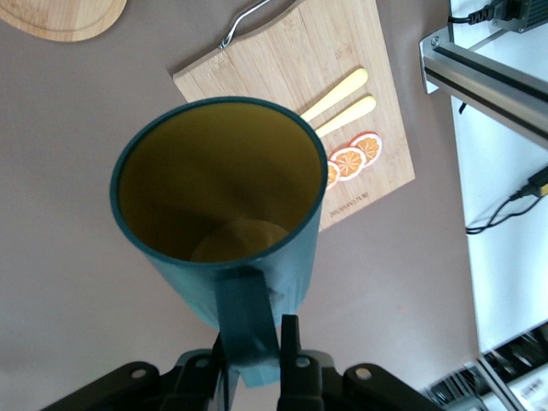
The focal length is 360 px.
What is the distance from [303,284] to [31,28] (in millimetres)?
355

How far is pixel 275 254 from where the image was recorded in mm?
112

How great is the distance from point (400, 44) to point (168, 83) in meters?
0.289

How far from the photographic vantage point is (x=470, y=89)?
15.77 inches

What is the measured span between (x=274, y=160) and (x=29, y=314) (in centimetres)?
56.8

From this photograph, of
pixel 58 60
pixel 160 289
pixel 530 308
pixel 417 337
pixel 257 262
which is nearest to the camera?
pixel 257 262

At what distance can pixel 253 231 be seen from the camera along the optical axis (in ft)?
0.694

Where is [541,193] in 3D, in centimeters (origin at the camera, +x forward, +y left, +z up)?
(70.4, -54.1, 2.5)

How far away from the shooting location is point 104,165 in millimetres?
441

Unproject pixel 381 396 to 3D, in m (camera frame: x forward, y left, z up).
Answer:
(0.097, -0.030, -0.054)

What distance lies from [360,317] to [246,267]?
793 mm

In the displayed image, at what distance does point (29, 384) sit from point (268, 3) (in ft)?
2.444

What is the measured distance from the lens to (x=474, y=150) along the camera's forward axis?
1.985 ft

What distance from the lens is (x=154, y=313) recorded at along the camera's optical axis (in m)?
0.628

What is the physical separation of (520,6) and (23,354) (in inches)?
34.84

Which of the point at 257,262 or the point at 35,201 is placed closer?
the point at 257,262

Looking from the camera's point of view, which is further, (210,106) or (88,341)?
(88,341)

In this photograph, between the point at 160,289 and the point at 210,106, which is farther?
the point at 160,289

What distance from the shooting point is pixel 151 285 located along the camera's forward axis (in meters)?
0.584

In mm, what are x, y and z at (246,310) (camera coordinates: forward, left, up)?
(111, 9, -33)

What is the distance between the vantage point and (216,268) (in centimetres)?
10.8

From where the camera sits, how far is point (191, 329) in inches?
26.84

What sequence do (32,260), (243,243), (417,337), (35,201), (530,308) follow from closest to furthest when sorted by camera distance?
(243,243), (35,201), (32,260), (417,337), (530,308)
